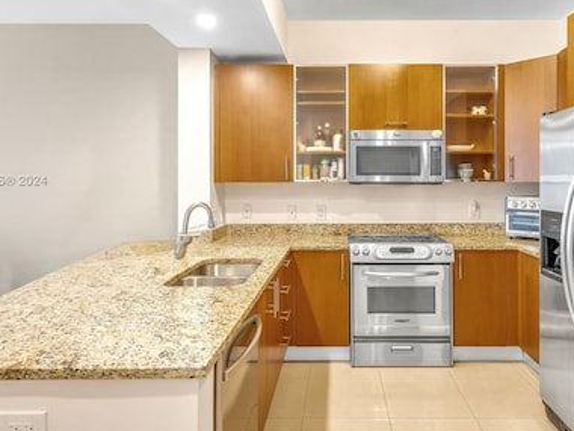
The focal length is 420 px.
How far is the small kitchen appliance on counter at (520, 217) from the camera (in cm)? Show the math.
Edge pixels: (522, 195), (522, 238)
Real size ≈ 33.1 cm
Size in the image = 238 − 195 = 43 px
Distance from the camera = focal length × real size ÷ size in the image = 420 × 33.1 ÷ 43 = 323.3 cm
